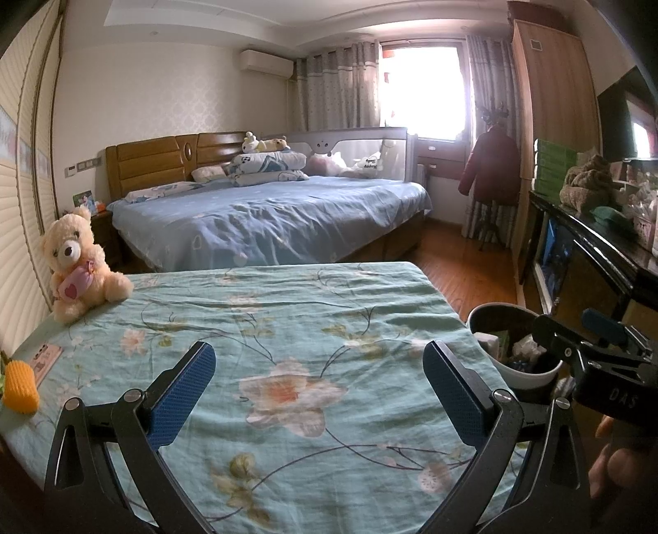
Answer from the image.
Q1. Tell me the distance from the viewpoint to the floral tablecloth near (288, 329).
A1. 34.8cm

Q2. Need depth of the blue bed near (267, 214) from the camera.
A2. 74.6cm

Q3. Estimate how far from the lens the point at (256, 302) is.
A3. 41.0cm

